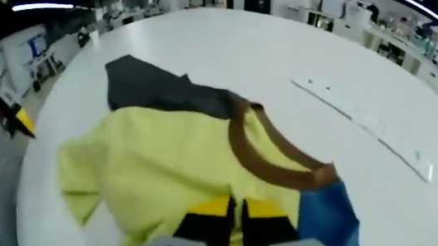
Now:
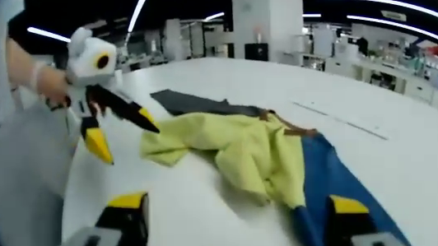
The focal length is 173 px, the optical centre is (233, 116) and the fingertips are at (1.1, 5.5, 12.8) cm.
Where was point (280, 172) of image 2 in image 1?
out of view
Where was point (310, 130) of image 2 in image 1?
[324, 168]
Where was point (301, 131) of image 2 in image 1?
[306, 170]
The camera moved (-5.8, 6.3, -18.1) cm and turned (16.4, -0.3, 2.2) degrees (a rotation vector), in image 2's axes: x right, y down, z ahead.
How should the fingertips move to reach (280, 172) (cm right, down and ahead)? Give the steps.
In image 1: out of view, so can't triangulate
Estimated depth ≈ 20.0 cm
Right of the camera ≈ 5.7 cm
Down from the camera ≈ 6.9 cm
From the fingertips = (right, down, depth) − fingertips = (5.7, 6.9, 20.0) − (1.1, 5.5, 12.8) = (4.6, 1.4, 7.2) cm
Is that point where the fingertips would close? no
